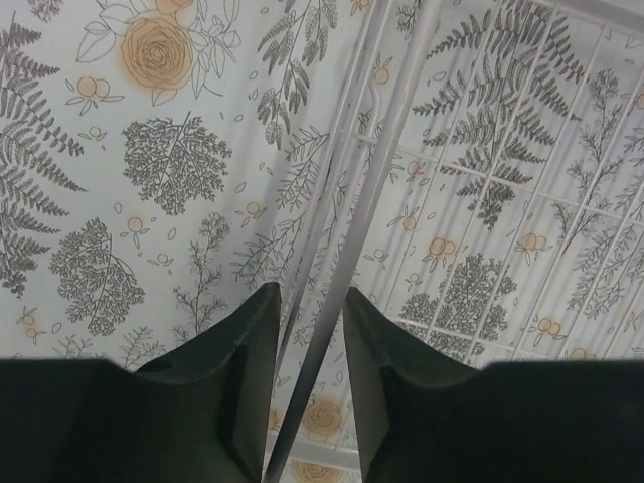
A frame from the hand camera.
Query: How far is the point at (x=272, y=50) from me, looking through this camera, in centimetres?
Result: around 22.0 cm
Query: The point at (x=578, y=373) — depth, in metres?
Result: around 0.034 m
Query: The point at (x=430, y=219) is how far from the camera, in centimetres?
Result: around 24.5 cm
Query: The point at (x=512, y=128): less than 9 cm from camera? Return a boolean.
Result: false
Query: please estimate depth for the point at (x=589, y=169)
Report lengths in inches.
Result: around 9.5 in
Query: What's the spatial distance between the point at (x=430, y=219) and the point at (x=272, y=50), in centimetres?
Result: around 13.6 cm
